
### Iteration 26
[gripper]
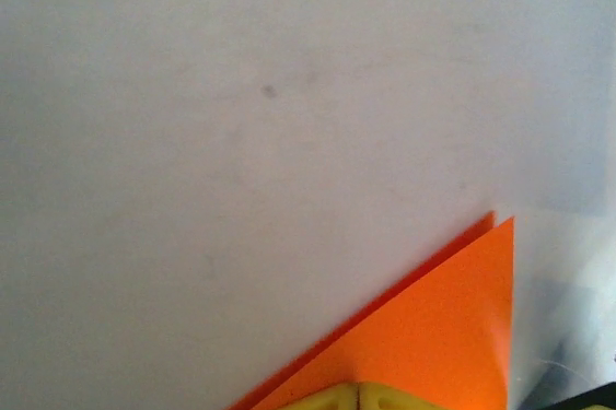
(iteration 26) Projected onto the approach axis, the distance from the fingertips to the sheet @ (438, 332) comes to 3 centimetres.
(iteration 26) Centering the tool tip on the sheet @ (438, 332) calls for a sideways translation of 2 centimetres right.

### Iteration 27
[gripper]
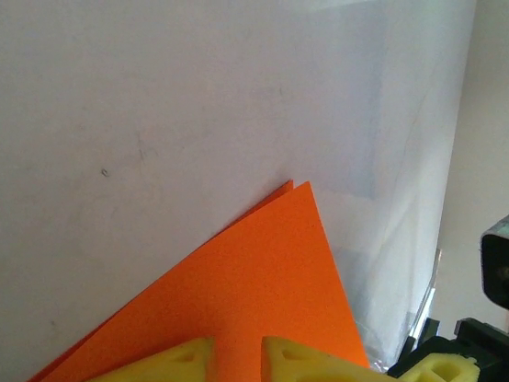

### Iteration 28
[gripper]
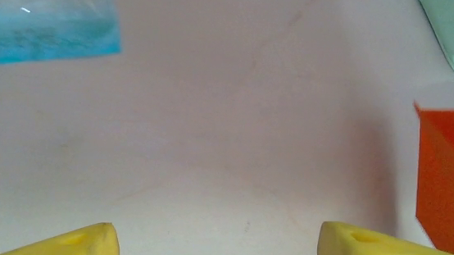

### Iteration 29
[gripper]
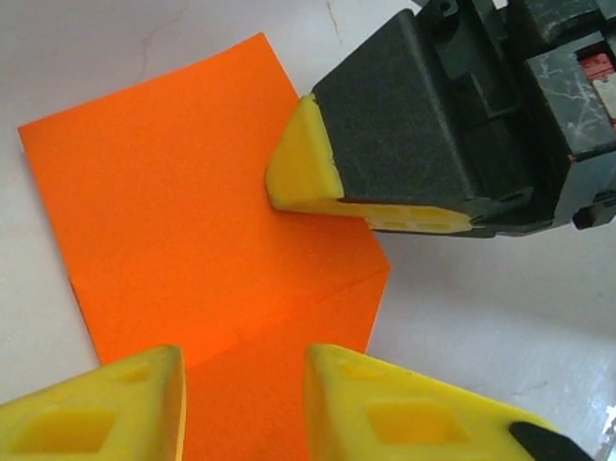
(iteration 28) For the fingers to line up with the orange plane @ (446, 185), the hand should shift 17 centimetres right.
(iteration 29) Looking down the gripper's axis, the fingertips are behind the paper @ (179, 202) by 10 centimetres.
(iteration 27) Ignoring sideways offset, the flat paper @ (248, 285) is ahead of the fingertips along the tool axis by 2 centimetres.
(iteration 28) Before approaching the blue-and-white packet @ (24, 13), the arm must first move 11 centimetres left and 5 centimetres up.
